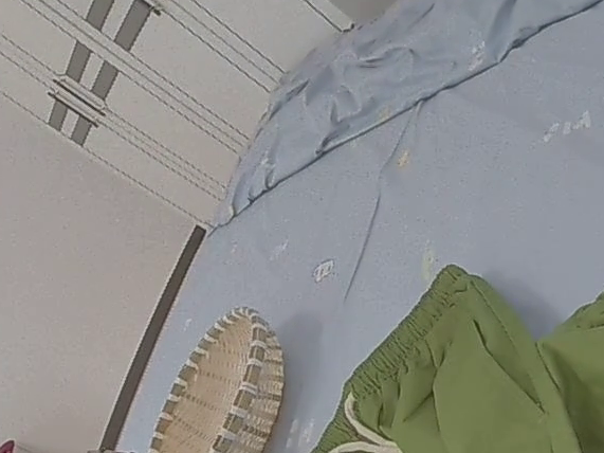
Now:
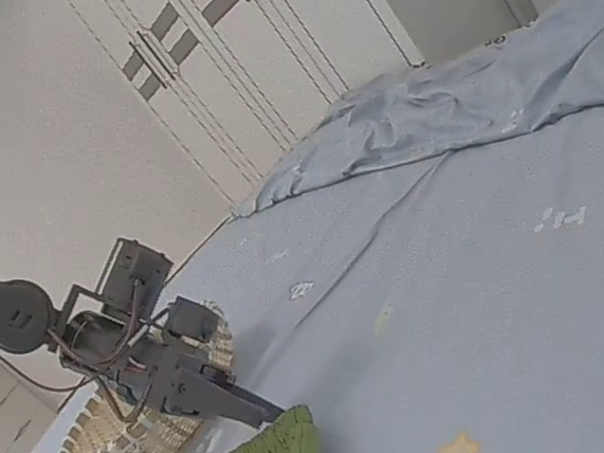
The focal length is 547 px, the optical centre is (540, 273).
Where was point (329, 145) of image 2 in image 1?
[292, 129]
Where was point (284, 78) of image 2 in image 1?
[215, 80]
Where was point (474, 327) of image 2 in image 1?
[520, 249]
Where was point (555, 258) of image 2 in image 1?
[574, 168]
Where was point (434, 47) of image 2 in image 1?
[358, 7]
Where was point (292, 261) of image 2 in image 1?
[300, 248]
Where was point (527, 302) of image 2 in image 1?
[562, 212]
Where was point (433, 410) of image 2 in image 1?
hidden
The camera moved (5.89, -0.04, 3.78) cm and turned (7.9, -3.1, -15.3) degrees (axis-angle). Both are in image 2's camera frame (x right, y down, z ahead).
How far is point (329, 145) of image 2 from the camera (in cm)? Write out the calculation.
Match in image 1: (292, 129)
Lens distortion: too large to triangulate
Depth by eye ~ 104.3 cm
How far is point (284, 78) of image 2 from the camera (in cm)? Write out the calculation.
Match in image 1: (215, 80)
Lens distortion: too large to triangulate
Depth by eye ~ 164.6 cm
